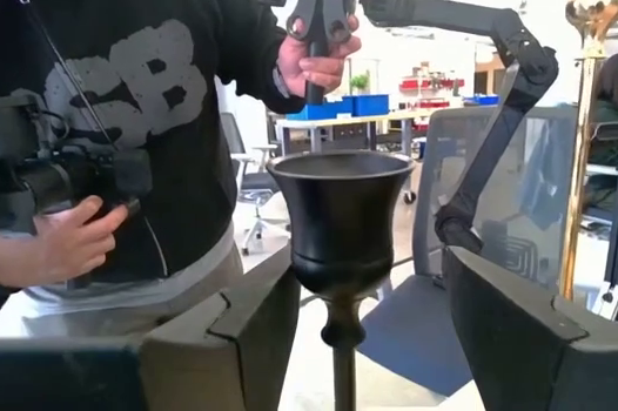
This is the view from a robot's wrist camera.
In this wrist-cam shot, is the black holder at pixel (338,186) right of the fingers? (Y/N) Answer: N.
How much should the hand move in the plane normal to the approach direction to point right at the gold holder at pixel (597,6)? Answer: Right: 0.093m; up: 0.075m.
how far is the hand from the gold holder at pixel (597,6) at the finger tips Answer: 0.140m.
